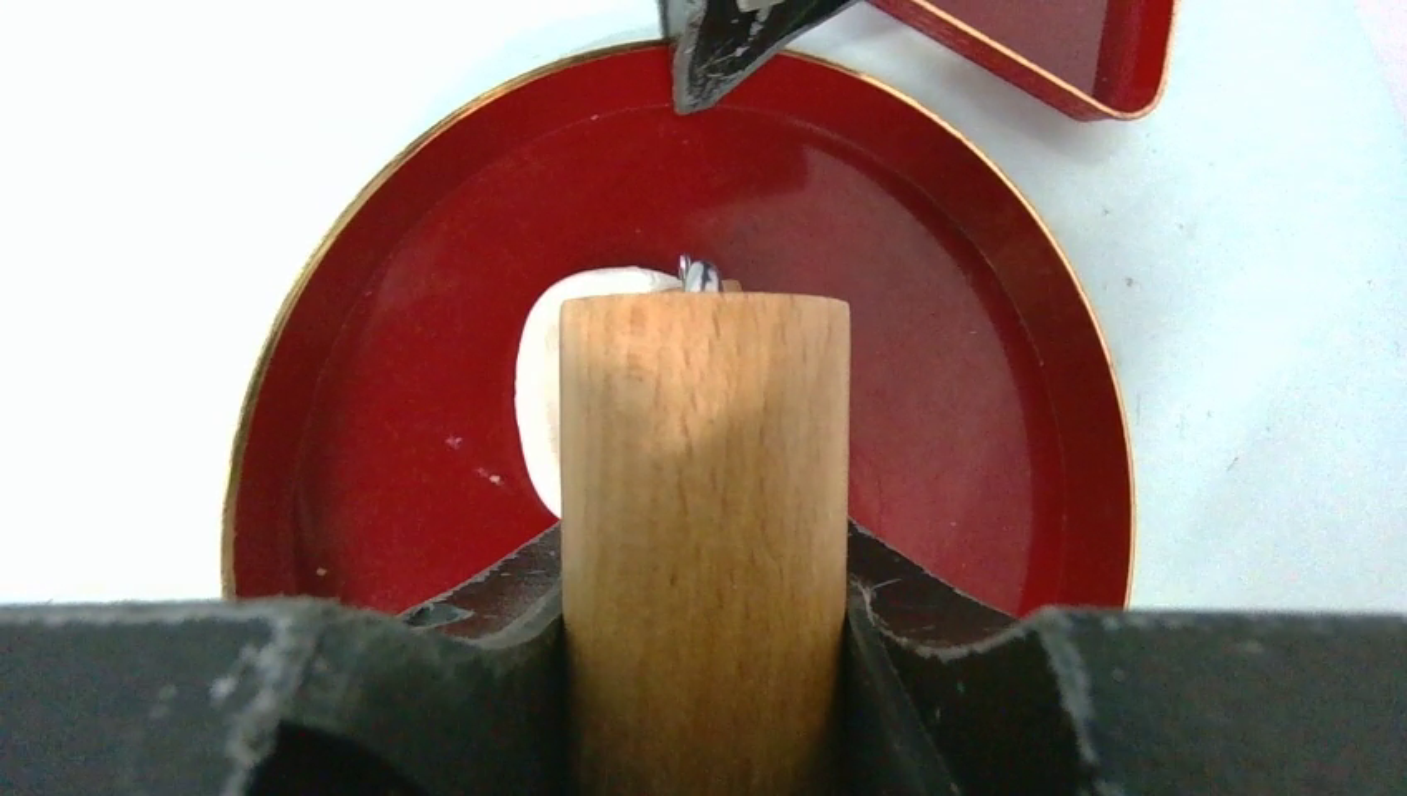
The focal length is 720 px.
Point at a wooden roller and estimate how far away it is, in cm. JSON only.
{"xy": [705, 373], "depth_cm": 7.1}
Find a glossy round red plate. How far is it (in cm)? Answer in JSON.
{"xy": [813, 186], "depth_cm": 25.9}
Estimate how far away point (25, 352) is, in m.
0.18
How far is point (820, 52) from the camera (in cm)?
26.7
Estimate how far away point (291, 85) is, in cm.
20.4
